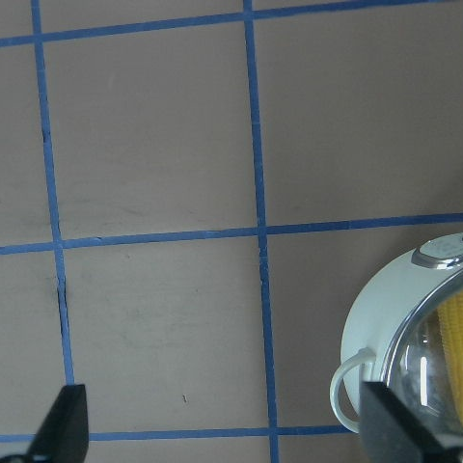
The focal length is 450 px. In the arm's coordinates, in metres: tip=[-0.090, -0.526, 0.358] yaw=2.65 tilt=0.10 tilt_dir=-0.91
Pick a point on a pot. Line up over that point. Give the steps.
Pot: at (366, 329)
Where the gripper would land: (223, 262)
Error right in the picture ≈ 0.137 m
Error up in the picture ≈ -0.054 m
Picture right, in the arm's axes = (cos(yaw), sin(yaw)) = (cos(2.65), sin(2.65)) = (-0.882, 0.472)
Picture up, in the arm's axes = (-sin(yaw), cos(yaw)) = (-0.472, -0.882)
Move = error right · picture right + error up · picture up = 0.137 · (-0.882, 0.472) + (-0.054) · (-0.472, -0.882) = (-0.095, 0.112) m
Goal = tip + move = (-0.090, -0.526) + (-0.095, 0.112) = (-0.185, -0.414) m
Distance to move = √((-0.095)² + 0.112²) = 0.147 m
Already lined up (within 0.02 m)? 0.147 ≥ 0.02, so no
